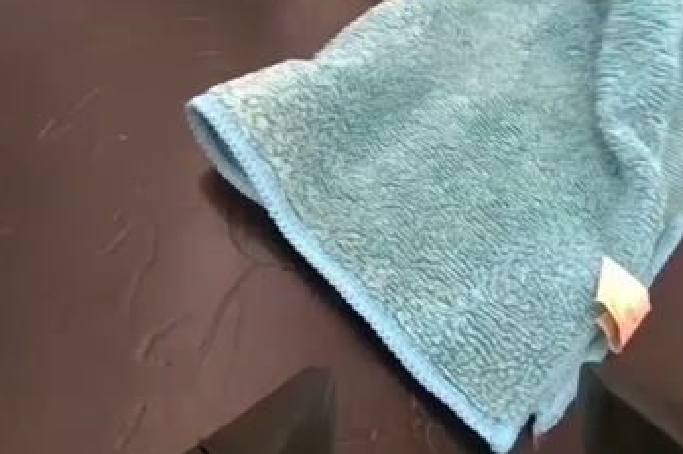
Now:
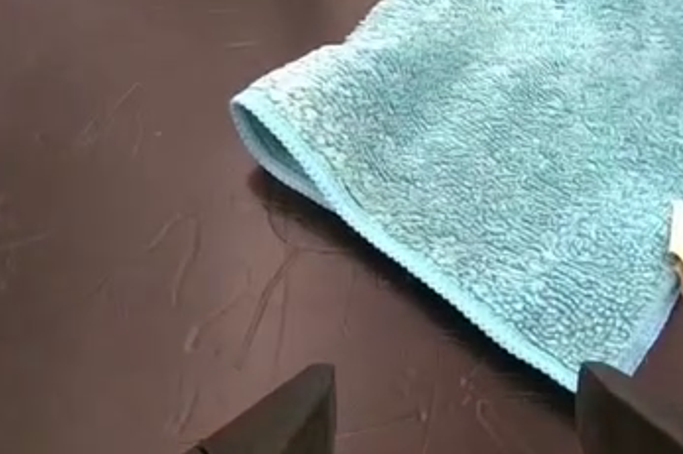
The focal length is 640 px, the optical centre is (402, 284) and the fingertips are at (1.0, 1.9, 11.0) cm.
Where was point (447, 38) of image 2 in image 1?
[413, 64]
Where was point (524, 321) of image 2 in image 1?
[440, 355]
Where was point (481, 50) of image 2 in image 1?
[445, 79]
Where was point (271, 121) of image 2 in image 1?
[221, 125]
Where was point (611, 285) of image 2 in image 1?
[529, 331]
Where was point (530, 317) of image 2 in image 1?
[446, 352]
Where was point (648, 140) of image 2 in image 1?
[595, 190]
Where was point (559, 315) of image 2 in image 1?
[475, 354]
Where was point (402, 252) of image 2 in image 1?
[332, 270]
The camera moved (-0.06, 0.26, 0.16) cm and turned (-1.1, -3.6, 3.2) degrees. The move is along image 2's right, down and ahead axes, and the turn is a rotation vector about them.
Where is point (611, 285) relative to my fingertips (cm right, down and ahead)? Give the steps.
In image 1: (529, 331)
Lens distortion: too large to triangulate
Estimated depth ≈ 18.5 cm
Right of the camera = (x - centre x) × depth / focal length = (611 - 402) × 18.5 / 640 = 6.0 cm
Down from the camera = (y - centre y) × depth / focal length = (285 - 284) × 18.5 / 640 = 0.0 cm
Offset = (right, down, depth) - fingertips = (6.0, 0.0, 18.5) - (1.0, 1.9, 11.0) = (5.0, -1.9, 7.5) cm
Between the fingers? no
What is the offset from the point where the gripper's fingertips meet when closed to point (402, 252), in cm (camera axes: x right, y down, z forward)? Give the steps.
In image 1: (332, 270)
Lens distortion: too large to triangulate
Estimated depth ≈ 18.6 cm
Right of the camera = (x - centre x) × depth / focal length = (402 - 402) × 18.6 / 640 = 0.0 cm
Down from the camera = (y - centre y) × depth / focal length = (252 - 284) × 18.6 / 640 = -0.9 cm
Offset = (right, down, depth) - fingertips = (0.0, -0.9, 18.6) - (1.0, 1.9, 11.0) = (-1.0, -2.8, 7.6) cm
Between the fingers? no
